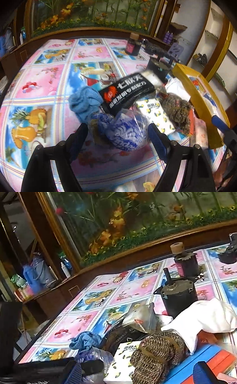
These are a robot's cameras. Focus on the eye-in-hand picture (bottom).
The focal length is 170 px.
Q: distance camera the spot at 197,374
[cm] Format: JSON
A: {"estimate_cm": 9.3}
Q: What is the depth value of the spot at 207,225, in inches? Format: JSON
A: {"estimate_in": 43.9}
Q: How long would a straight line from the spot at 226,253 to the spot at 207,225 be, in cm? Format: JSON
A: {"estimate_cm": 90.7}
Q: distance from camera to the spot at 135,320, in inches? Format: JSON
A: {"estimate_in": 9.2}
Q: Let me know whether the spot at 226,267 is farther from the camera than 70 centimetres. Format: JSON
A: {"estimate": false}
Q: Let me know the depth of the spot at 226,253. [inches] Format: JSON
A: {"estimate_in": 15.1}
